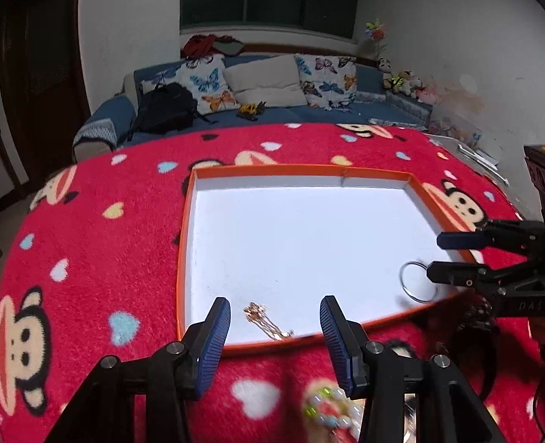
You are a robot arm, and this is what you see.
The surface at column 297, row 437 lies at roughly 10.5 cm from the camera.
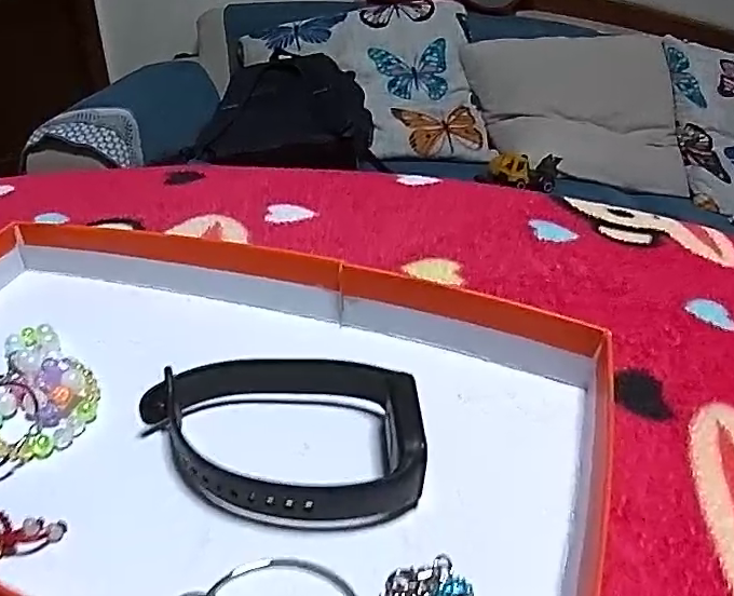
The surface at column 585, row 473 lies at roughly 21.9 cm from the camera.
